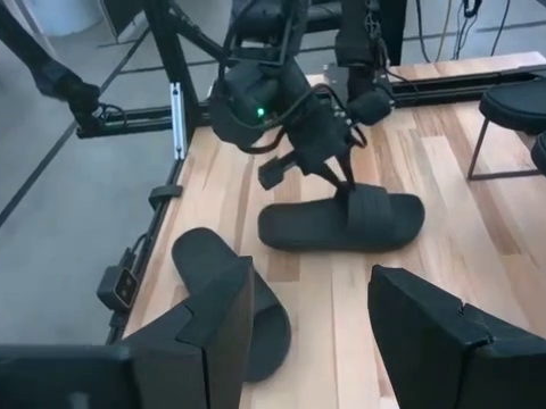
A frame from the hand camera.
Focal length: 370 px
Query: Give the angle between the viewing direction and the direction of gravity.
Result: 45 deg
